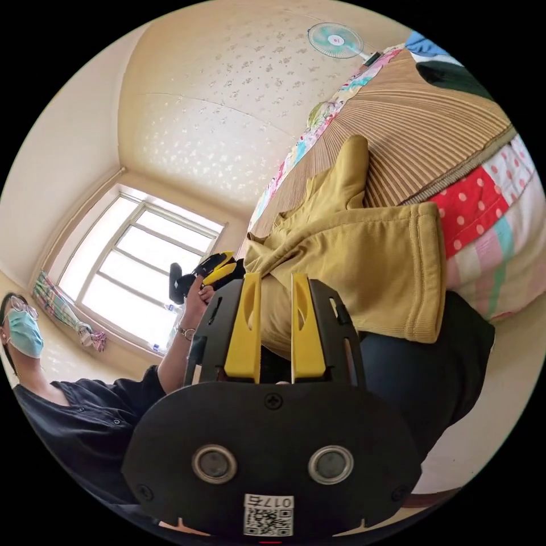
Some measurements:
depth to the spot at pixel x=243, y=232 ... 2.30 metres.
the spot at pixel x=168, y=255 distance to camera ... 1.94 metres.
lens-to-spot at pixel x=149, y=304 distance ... 1.61 metres.
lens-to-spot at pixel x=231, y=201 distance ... 2.17 metres.
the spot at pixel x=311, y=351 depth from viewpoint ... 0.07 metres.
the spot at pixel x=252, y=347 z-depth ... 0.07 metres.
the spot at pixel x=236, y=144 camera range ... 1.41 metres.
